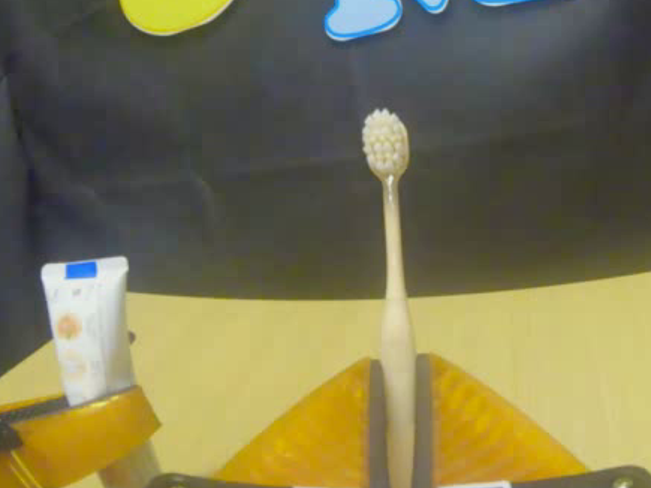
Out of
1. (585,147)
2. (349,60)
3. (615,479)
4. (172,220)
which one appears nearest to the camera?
(615,479)

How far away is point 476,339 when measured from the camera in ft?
1.576

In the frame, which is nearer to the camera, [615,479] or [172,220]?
[615,479]

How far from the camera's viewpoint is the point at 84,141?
0.793 metres

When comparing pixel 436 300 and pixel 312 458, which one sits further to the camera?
pixel 436 300

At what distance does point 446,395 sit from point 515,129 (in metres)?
0.532

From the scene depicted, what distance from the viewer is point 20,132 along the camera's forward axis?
2.789 feet

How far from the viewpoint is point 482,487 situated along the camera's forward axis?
0.252 ft

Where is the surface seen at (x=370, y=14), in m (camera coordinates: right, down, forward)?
(0.053, -0.345, 0.570)

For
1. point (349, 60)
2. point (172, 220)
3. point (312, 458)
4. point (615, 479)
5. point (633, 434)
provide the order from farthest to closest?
point (172, 220), point (349, 60), point (633, 434), point (312, 458), point (615, 479)

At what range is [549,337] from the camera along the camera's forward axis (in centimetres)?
44.2

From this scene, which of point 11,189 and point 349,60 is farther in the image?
point 11,189

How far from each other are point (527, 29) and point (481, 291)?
17.04 inches

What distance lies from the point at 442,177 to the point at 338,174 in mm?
154

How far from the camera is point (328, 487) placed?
8.7cm

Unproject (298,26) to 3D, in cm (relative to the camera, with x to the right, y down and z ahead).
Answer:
(-4.7, -34.7, 61.9)

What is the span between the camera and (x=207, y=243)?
80.3cm

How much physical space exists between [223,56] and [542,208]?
1.726 feet

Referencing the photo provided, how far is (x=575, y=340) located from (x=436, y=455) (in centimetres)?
39.9

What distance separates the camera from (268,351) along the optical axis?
21.93 inches

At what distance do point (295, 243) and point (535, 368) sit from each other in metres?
0.456

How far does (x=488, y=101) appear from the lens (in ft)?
1.840

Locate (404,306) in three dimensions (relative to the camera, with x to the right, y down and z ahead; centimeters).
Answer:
(2.5, 2.4, 15.6)
